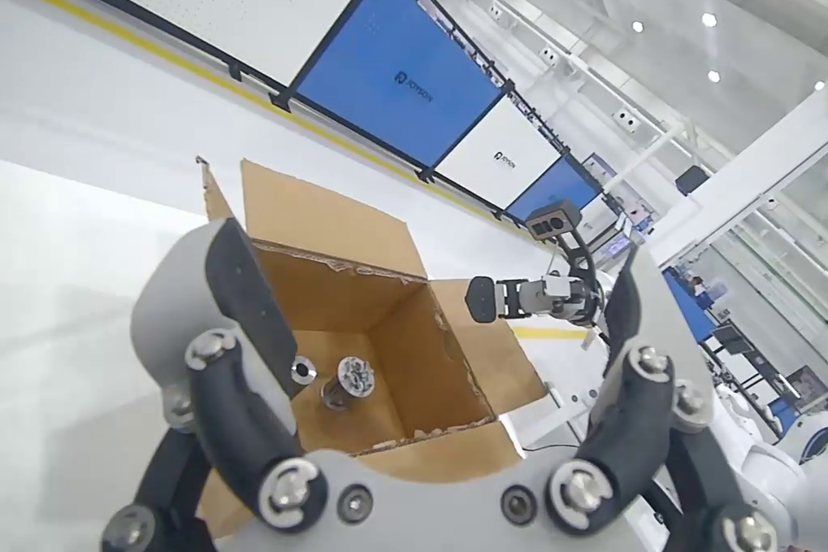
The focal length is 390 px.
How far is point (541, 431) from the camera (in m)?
1.735
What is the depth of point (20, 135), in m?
1.122
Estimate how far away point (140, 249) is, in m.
0.488
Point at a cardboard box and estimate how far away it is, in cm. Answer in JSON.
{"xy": [343, 267], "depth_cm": 50.6}
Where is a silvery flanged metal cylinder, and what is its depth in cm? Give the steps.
Position in the image: (353, 381)
Opposite edges: (333, 409), (366, 363)
Size in the image = sqrt((366 - 333)^2 + (409 - 363)^2) = 57 px
Real size ≈ 7.7 cm
Depth = focal length * real size / size in the image = 390 * 7.7 / 57 = 52.7 cm
